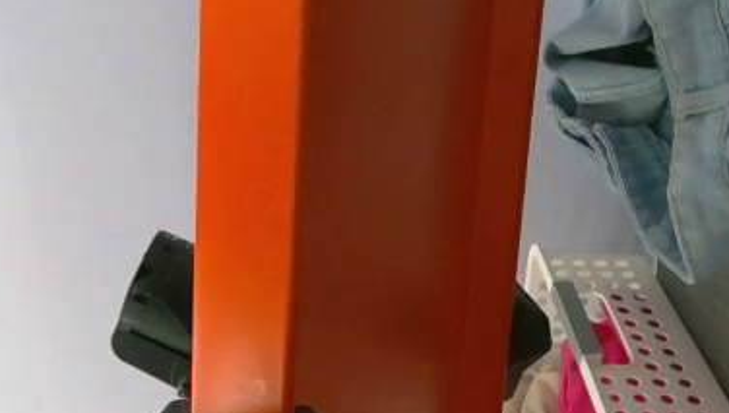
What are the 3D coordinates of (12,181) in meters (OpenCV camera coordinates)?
(-0.289, -0.022, 0.664)

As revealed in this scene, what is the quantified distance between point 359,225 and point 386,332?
0.114 feet

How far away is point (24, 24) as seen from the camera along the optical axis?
63.2 centimetres

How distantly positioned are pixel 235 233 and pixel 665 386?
46.6 centimetres

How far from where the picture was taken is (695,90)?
0.487 m

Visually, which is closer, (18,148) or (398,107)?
(398,107)

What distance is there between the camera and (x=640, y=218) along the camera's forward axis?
0.529 metres

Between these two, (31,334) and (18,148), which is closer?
(18,148)

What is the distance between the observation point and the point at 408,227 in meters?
0.183

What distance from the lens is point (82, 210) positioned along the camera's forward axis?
67.4 centimetres

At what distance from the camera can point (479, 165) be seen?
0.246 m

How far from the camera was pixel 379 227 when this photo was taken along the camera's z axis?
163mm

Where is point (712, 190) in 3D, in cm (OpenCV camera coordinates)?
(18.0, -0.6, 46.9)

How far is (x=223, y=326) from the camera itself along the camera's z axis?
0.110 m

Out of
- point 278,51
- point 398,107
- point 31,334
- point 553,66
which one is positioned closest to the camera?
point 278,51

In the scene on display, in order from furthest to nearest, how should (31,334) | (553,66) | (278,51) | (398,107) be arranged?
(31,334)
(553,66)
(398,107)
(278,51)

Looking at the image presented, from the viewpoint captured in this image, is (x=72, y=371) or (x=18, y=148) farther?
(x=72, y=371)

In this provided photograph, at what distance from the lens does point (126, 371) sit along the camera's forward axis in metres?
0.718

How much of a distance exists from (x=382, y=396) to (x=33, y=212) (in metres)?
0.567

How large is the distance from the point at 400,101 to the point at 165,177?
0.530m

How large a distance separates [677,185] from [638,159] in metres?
0.066

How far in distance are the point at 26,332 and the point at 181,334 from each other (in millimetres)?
348

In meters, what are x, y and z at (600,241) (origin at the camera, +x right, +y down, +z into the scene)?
(0.189, 0.031, 0.716)
